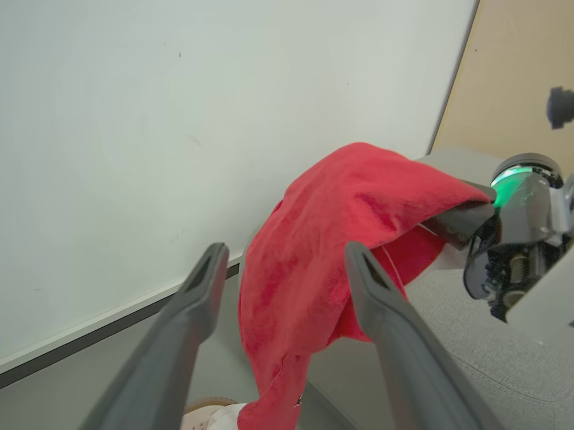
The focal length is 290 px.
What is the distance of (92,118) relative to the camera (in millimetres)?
503

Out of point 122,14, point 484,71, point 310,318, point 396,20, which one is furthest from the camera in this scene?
point 484,71

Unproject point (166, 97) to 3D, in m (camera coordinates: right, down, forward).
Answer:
(-0.239, -0.234, 0.580)

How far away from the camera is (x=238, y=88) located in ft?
2.26

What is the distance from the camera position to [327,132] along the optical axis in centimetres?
99.1

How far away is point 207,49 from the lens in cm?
60.1

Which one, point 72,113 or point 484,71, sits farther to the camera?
point 484,71

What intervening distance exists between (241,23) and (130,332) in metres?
0.78

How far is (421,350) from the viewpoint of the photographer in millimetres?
65

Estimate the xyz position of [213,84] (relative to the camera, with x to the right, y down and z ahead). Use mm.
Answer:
(-160, -286, 642)

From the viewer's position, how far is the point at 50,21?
41.5 cm

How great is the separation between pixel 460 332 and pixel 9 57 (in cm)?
73.6

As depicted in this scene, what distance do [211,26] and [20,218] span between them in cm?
50.7

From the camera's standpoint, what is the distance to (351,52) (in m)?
0.91

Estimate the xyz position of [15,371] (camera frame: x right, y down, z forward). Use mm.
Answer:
(-561, 324, 549)

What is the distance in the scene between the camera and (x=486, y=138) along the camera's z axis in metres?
1.21

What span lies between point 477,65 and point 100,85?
51.55 inches

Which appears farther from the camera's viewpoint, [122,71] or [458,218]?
[122,71]

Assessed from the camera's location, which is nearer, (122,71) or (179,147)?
(122,71)

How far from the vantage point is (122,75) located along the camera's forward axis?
51.2 centimetres

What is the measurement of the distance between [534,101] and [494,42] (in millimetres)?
269

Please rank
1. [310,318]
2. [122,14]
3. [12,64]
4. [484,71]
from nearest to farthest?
[310,318] → [12,64] → [122,14] → [484,71]

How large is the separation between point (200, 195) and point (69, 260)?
310mm
